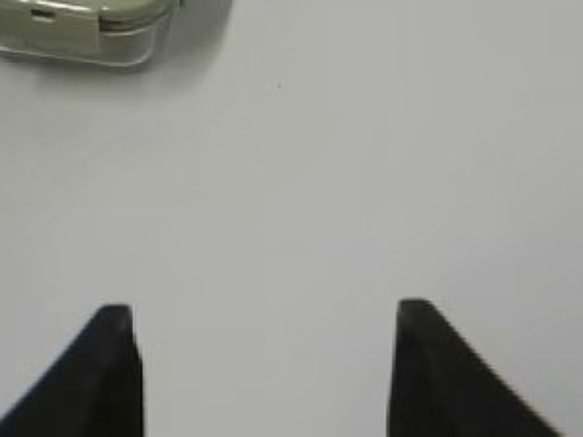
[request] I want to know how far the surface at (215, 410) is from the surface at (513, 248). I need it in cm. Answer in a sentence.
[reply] A straight line from the surface at (215, 410) to the surface at (513, 248) would be 14.0 cm long.
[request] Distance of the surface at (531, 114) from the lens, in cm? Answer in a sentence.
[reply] From the viewpoint of this photo, the surface at (531, 114) is 43.5 cm away.
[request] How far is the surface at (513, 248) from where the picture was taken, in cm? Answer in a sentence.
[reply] The depth of the surface at (513, 248) is 39.8 cm.
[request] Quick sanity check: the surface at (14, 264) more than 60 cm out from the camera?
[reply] No
